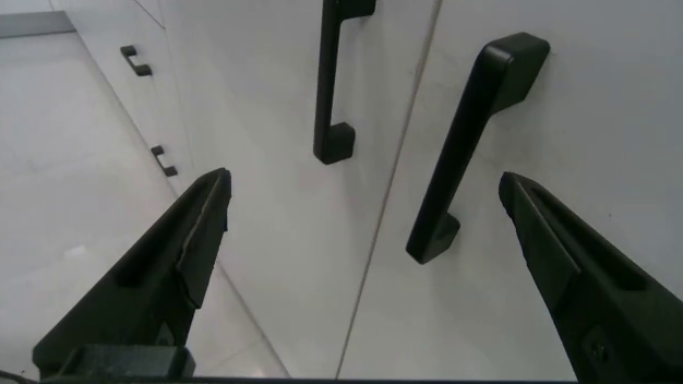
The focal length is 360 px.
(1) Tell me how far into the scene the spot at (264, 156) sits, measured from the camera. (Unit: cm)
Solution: 32.3 cm
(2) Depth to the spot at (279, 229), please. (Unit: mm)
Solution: 351 mm
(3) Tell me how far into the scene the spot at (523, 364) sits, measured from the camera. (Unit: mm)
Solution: 159 mm
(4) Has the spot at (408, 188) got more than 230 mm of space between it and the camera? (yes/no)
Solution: no
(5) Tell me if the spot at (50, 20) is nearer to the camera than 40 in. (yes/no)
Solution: no
